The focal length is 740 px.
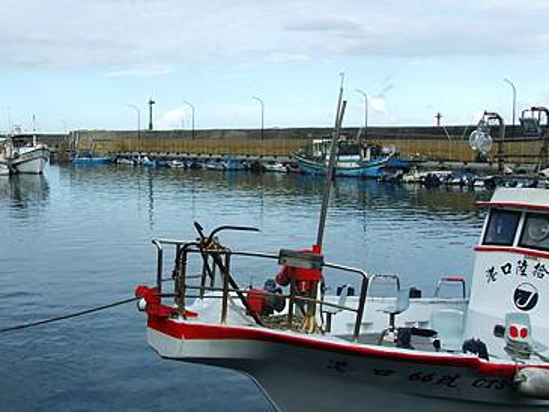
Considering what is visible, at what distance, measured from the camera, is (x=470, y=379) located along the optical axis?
10307mm

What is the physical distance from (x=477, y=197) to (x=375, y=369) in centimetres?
5630

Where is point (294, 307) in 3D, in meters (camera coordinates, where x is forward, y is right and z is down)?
(10.98, 0.28, 1.50)

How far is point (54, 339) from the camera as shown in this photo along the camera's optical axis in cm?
1849

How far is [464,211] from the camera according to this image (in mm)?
52798

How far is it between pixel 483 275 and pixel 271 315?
4495 mm

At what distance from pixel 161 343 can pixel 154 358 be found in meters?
7.78

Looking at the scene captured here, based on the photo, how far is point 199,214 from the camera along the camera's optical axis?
4859 centimetres

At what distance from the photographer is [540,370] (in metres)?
10.2

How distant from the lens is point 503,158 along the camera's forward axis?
46.3 ft

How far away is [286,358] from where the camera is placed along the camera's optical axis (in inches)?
393

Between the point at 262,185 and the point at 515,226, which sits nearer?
the point at 515,226

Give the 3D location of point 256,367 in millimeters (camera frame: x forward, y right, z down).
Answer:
(10120, -251, 2210)

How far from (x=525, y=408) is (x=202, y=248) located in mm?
5209

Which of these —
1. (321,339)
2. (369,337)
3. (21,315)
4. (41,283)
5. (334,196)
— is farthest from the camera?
(334,196)

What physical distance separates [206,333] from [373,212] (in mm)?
42282

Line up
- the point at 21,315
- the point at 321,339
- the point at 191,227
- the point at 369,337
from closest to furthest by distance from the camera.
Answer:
the point at 321,339
the point at 369,337
the point at 21,315
the point at 191,227

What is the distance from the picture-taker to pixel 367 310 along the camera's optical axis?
13709mm

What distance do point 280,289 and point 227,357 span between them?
1.80 metres

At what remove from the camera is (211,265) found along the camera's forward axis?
11577 millimetres

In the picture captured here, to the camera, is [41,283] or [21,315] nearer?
[21,315]

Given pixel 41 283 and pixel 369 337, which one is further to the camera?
pixel 41 283

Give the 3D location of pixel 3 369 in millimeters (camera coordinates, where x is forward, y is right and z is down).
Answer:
(16047, -6028, 3643)
